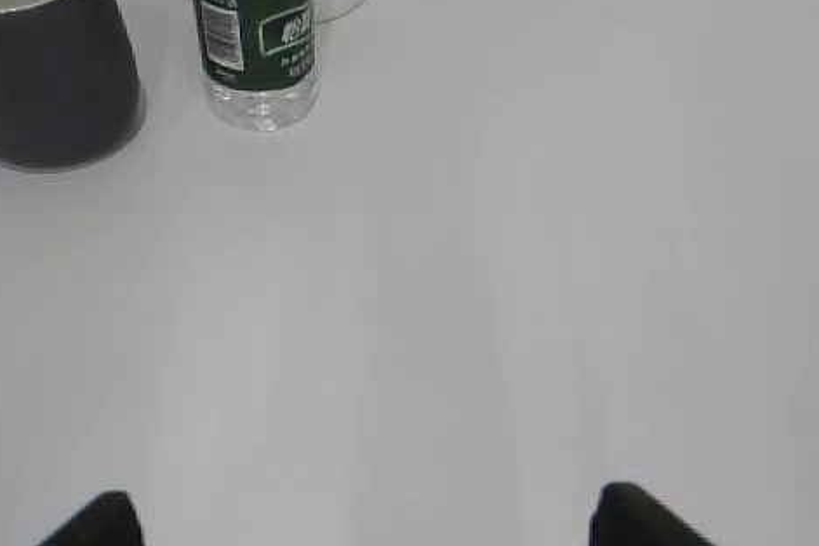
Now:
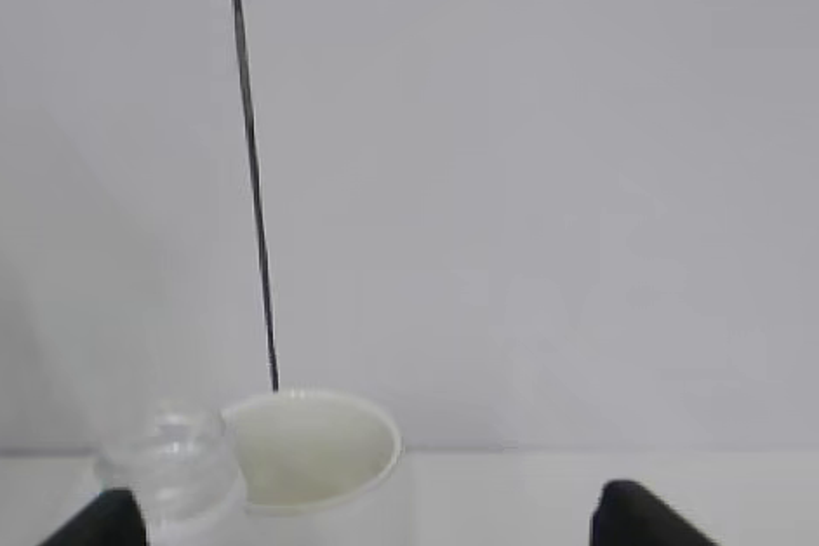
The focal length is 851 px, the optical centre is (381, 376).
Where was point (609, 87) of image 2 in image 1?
out of view
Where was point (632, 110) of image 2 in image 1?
out of view
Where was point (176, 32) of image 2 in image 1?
out of view
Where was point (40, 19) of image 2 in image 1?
out of view
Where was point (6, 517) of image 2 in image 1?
out of view
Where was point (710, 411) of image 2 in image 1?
out of view
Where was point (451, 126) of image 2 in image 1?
out of view
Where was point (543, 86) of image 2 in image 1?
out of view
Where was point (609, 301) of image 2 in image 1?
out of view
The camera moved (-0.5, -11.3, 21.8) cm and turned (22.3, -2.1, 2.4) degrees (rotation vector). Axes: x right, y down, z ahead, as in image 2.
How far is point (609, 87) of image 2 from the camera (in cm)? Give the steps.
In image 1: out of view, so can't triangulate
Depth by eye ≈ 37.3 cm
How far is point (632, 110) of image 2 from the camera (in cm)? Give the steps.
In image 1: out of view, so can't triangulate
Depth by eye ≈ 37.8 cm
